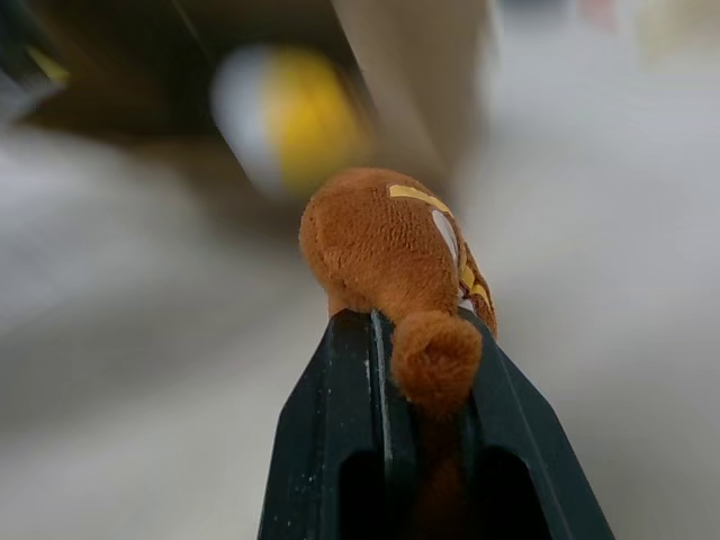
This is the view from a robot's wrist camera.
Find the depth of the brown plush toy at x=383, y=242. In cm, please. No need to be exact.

Approx. 8 centimetres.

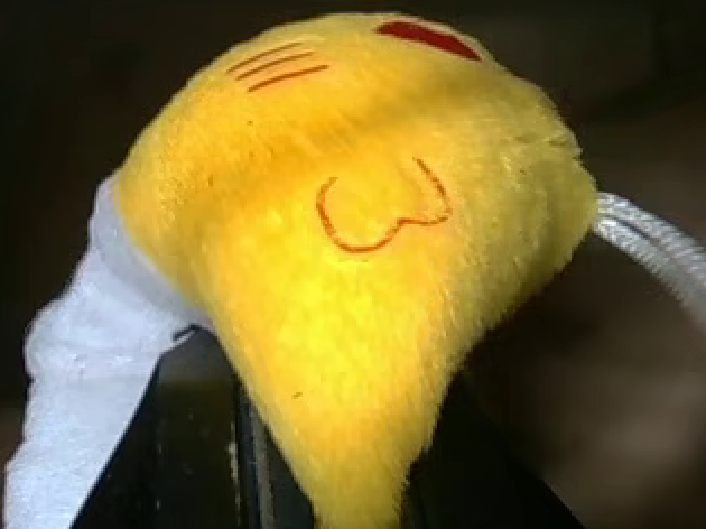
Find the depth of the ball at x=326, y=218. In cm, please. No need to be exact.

Approx. 7 centimetres.

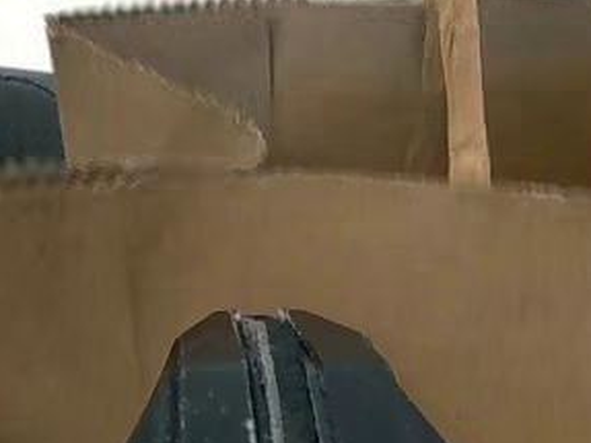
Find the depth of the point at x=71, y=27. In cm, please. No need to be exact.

Approx. 13 centimetres.

